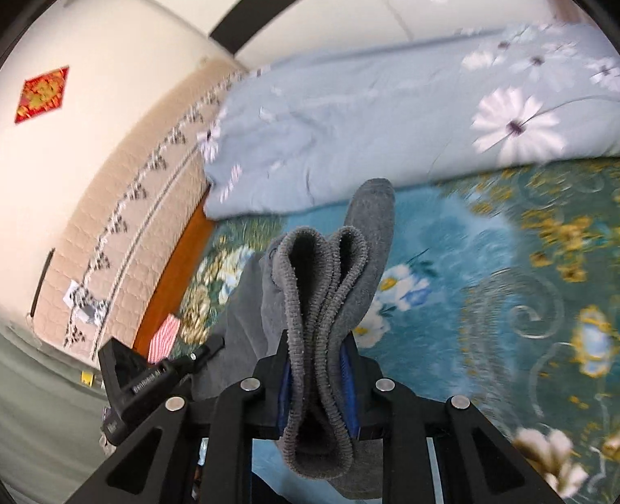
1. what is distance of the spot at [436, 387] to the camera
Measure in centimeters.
Approximately 25.6 centimeters
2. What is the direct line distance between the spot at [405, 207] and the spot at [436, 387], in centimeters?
Approximately 32.3 centimeters
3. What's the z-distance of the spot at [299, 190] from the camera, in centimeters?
Approximately 65.6 centimeters
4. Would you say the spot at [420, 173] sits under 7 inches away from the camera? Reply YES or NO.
NO
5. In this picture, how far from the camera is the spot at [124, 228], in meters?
Approximately 0.781 meters
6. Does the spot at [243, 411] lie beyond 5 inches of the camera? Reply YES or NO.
NO
